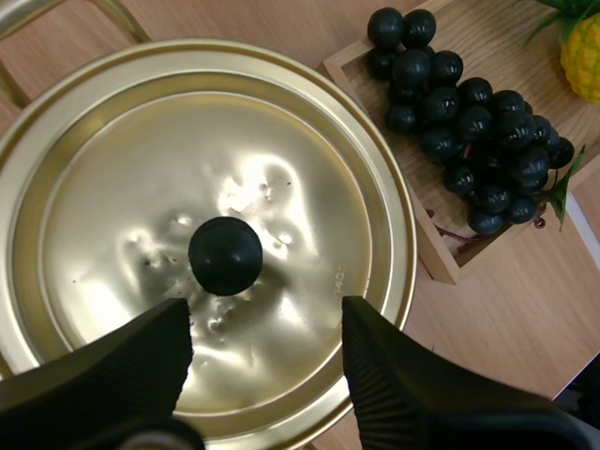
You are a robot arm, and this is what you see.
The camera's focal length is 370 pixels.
> Tell me whether the brown wooden table at 506,338 is closer to the camera than the spot at pixel 130,402. Answer yes or no.
No.
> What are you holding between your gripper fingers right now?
Nothing; the fingers are open
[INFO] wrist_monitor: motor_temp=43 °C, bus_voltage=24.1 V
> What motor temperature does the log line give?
The log line gives a motor temperature of 43 °C.
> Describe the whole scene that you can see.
A round, gold-coloured metal lid with a black knob lies below your gripper on a wood-look surface. Beside it is a pale wooden tray with a bunch of dark grapes and part of a yellow pineapple. Your two dark, ridged fingers reach in from the bottom of the view.
> Estimate the depth separation of the shallow pale wooden tray at 441,258 relative to the spot at pixel 93,329. A rough figure will do. Reply in plain English.
The shallow pale wooden tray at 441,258 is more remote from the camera than the spot at pixel 93,329 by 9 centimeters.
> What's the 3D distance the brown wooden table at 506,338 to the shallow pale wooden tray at 441,258? A rough figure will do. Reply in plain English.
The shallow pale wooden tray at 441,258 lies at a distance from the brown wooden table at 506,338 of about 10 centimeters.
> Of the shiny round gold metal lid at 282,169 and the yellow pineapple at 583,56, which is a longer way from the camera? Reply in plain English.
Between the shiny round gold metal lid at 282,169 and the yellow pineapple at 583,56, the one lying at greater depth is the yellow pineapple.
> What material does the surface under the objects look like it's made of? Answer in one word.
Wood
